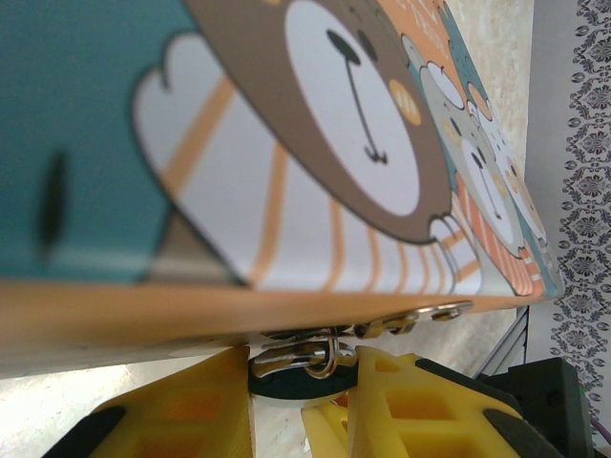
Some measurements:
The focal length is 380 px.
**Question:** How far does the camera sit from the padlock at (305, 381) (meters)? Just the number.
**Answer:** 0.083

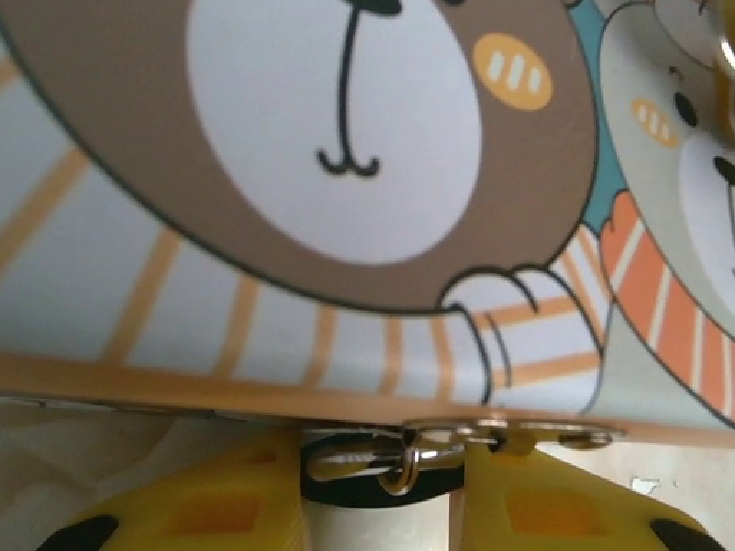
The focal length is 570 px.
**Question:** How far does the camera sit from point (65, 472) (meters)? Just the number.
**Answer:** 0.087

